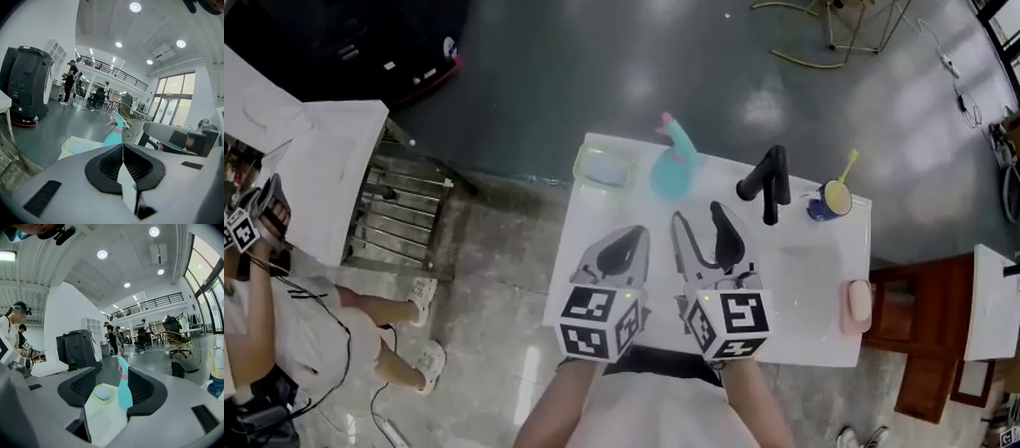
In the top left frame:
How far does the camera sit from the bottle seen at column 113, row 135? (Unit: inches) 9.7 in.
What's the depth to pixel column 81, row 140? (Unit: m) It's about 0.291 m away.
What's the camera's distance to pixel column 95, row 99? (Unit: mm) About 3020 mm.
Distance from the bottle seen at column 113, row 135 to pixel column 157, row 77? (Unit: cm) 719.8 cm or so.
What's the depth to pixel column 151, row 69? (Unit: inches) Around 202.2 in.
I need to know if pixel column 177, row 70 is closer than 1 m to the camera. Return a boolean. false
